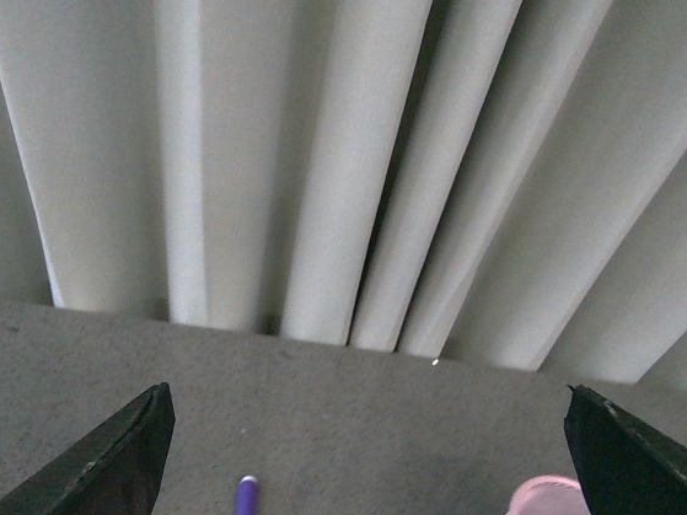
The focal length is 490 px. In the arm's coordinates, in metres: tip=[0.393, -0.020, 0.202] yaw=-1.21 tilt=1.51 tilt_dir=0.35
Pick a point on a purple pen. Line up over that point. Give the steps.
Purple pen: at (246, 491)
Spot straight below the gripper: below the picture
Error right in the picture ≈ -0.024 m
Error up in the picture ≈ 0.176 m
Picture right, in the arm's axes = (cos(yaw), sin(yaw)) = (cos(-1.21), sin(-1.21)) = (0.353, -0.936)
Picture up, in the arm's axes = (-sin(yaw), cos(yaw)) = (0.936, 0.353)
Move = error right · picture right + error up · picture up = -0.024 · (0.353, -0.936) + 0.176 · (0.936, 0.353) = (0.156, 0.085) m
Target = tip + move = (0.393, -0.020) + (0.156, 0.085) = (0.549, 0.065) m
Distance to move = √(0.156² + 0.085²) = 0.178 m
Already lined up (within 0.02 m)? 0.178 ≥ 0.02, so no
